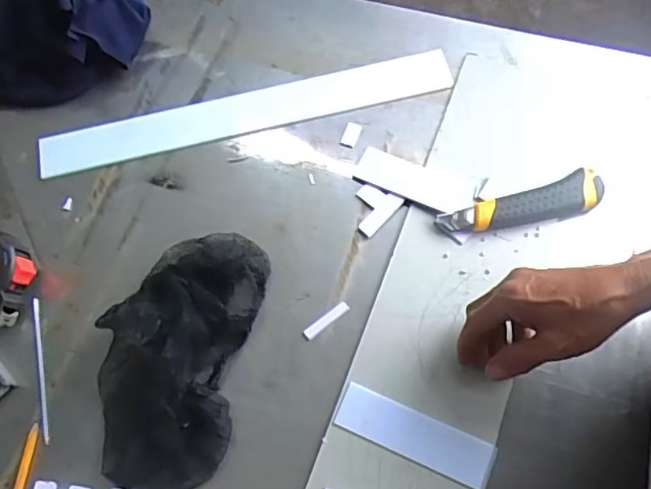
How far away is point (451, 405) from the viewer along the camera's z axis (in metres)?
0.487

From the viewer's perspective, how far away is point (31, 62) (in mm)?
610

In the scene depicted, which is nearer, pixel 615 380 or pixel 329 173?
pixel 615 380

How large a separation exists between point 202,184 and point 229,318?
159 millimetres

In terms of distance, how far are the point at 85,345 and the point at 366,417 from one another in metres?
0.273

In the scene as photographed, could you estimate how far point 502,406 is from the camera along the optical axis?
1.590 ft

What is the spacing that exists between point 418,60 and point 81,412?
0.503 m

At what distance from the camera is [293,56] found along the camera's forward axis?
633mm

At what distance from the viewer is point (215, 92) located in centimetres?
62.7

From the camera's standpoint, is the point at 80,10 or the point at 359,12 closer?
the point at 80,10

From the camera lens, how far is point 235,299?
1.681ft

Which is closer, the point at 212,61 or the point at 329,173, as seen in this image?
the point at 329,173

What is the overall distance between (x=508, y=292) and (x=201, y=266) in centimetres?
27.8

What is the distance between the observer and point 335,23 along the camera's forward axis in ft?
2.139

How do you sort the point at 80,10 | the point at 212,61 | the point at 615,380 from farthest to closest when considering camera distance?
the point at 212,61, the point at 80,10, the point at 615,380

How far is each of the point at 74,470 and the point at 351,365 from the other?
0.862ft

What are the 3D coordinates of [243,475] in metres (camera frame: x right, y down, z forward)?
(-0.073, 0.206, 0.494)

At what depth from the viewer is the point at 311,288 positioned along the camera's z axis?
0.533m

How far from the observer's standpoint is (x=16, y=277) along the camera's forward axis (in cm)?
52.4

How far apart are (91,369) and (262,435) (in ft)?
0.573

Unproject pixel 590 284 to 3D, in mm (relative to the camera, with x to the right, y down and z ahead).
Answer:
(192, 29, 399)

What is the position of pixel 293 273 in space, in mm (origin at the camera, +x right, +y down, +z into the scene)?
(-31, 29, 538)

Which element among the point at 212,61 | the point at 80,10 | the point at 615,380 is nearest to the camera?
the point at 615,380
